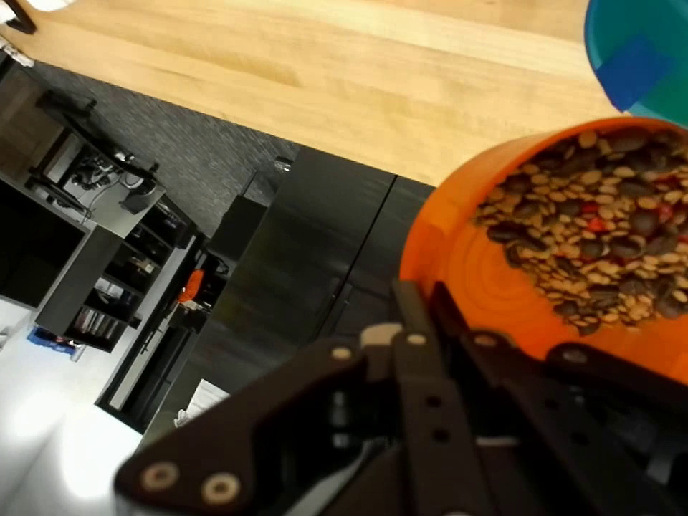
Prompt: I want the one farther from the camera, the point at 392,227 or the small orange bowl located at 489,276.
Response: point at 392,227

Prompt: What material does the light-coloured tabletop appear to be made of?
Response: Wood

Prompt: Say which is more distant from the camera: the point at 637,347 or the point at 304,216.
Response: point at 304,216

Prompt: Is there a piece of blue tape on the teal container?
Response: Yes, there is.

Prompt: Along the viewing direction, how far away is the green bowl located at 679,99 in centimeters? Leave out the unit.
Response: 21.7

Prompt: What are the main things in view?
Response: An orange bowl holding a mix of beans or seeds, a teal container with blue tape, a wooden tabletop, a black gripper, and dark cabinets and shelves in the background.

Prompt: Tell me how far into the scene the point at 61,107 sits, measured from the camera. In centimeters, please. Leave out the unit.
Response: 339.5

